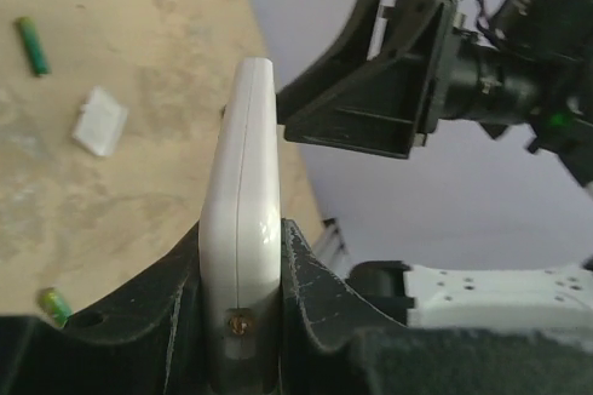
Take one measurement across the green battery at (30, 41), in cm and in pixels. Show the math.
Actual size ≈ 4.3 cm
Opposite edges: (21, 17), (43, 73)
Size in pixels = √((43 - 21)² + (73 - 17)²) = 60 px
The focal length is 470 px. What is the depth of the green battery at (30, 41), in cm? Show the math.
Distance = focal length · actual size / size in pixels = 470 · 4.3 / 60 = 33.7 cm
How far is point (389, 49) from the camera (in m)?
0.289
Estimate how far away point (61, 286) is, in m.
0.308
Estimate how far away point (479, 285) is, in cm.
50.9
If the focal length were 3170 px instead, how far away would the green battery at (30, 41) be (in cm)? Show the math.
Distance = focal length · actual size / size in pixels = 3170 · 4.3 / 60 = 227.2 cm
